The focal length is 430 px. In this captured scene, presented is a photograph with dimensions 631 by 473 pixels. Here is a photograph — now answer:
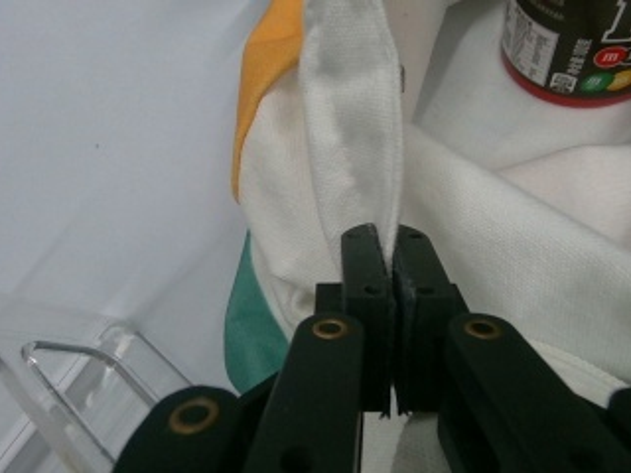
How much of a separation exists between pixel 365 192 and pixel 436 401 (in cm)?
4.8

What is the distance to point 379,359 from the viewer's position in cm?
7.7

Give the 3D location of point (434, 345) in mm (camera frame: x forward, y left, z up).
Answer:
(75, -21, -19)

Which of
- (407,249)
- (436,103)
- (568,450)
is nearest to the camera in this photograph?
(568,450)

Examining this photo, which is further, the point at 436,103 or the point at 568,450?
the point at 436,103

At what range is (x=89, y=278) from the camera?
0.659 feet

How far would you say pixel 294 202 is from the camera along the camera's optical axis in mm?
117

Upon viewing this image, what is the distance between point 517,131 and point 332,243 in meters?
0.105

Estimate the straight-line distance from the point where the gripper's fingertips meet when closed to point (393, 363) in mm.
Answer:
36

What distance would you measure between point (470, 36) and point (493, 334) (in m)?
0.161

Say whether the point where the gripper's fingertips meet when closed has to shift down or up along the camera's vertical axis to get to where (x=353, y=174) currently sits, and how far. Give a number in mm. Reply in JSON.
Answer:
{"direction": "up", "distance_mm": 22}

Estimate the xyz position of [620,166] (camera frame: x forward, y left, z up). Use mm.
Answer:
(134, -100, 23)

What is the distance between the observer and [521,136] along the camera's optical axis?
0.162 m

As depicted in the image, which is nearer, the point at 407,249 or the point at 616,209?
the point at 407,249

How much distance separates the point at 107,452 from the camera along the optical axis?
16.7 centimetres

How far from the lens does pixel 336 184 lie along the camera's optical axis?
102 millimetres

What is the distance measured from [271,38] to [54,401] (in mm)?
171

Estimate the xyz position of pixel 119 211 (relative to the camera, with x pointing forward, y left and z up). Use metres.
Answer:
(0.209, 0.093, 0.012)

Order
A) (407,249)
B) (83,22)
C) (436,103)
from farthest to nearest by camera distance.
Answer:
(83,22) > (436,103) > (407,249)

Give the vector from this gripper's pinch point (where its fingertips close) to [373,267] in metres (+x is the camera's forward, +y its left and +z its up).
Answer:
(-0.028, 0.004, 0.001)

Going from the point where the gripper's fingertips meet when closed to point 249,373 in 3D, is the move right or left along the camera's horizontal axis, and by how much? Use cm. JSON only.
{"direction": "left", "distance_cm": 3.6}

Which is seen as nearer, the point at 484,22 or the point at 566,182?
the point at 566,182

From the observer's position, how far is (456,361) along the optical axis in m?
0.065

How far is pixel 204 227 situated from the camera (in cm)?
19.2

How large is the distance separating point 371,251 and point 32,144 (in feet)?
0.763

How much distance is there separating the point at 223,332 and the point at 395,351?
0.092m

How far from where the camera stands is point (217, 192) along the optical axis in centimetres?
19.6
